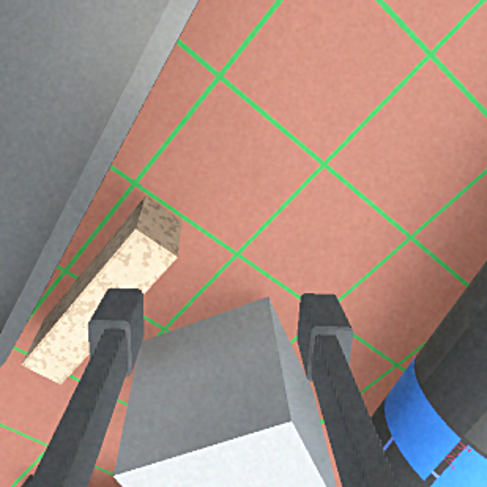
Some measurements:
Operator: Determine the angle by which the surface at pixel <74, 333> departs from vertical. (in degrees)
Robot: About 90°.
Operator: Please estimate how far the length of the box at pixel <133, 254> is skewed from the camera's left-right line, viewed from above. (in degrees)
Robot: About 49°.
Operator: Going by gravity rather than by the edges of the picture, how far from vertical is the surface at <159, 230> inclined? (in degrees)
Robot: About 0°.
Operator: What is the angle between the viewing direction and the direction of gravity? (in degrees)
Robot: About 31°.
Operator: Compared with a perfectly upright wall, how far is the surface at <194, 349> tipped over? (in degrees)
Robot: About 0°.
